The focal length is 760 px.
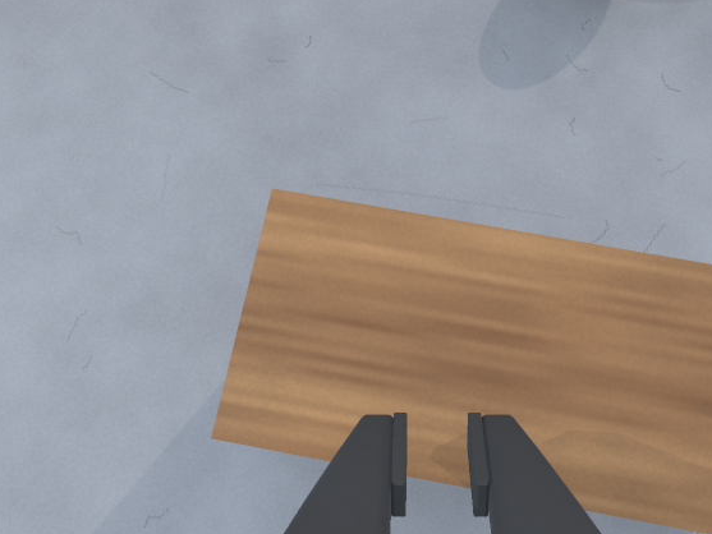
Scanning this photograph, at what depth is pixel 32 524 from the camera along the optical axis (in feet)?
0.703

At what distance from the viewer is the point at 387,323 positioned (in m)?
0.150

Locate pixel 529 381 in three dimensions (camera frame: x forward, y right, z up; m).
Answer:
(0.145, 0.034, -0.022)

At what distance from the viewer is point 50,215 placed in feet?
0.781

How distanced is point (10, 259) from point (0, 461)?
0.194 ft

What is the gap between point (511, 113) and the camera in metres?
0.235

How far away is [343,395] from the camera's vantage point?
0.483 feet

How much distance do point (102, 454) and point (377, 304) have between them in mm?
110

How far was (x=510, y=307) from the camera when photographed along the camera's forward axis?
14.9 centimetres

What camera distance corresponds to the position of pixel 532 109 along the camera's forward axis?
235 mm

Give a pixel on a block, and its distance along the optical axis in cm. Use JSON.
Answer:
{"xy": [550, 350], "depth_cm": 14.6}

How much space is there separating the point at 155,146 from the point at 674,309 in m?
0.164

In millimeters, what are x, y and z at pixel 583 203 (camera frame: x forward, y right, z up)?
(225, 69, 19)

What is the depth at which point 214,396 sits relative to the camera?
0.219 metres
